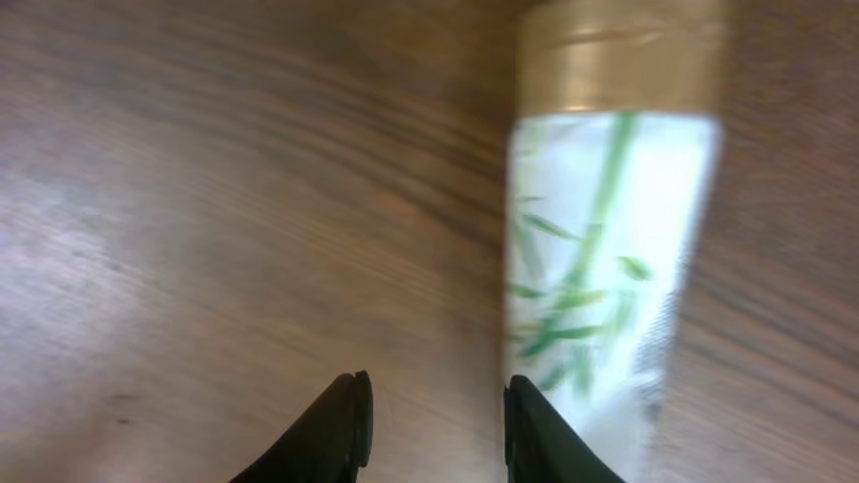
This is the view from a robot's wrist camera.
1. How much space is there between your fingertips and the bottle at x=615, y=146?
7.1 centimetres
